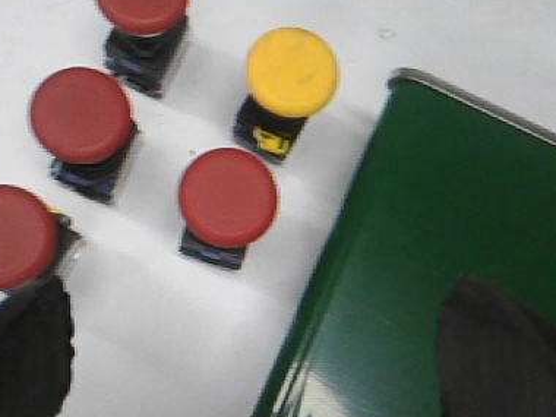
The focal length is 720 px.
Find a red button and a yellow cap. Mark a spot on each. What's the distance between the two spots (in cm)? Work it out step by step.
Red button: at (226, 188), depth ≈ 26.8 cm
Yellow cap: at (291, 63), depth ≈ 28.5 cm
Offset in the image plane ≈ 5.5 cm
Depth offset = 28.5 - 26.8 = 1.7 cm
Straight-line distance = sqrt(offset in the image plane^2 + depth offset^2) = sqrt(5.5^2 + 1.7^2) = 5.8 cm
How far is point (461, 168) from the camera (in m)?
0.287
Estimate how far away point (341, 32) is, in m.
0.374
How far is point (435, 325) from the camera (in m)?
0.270
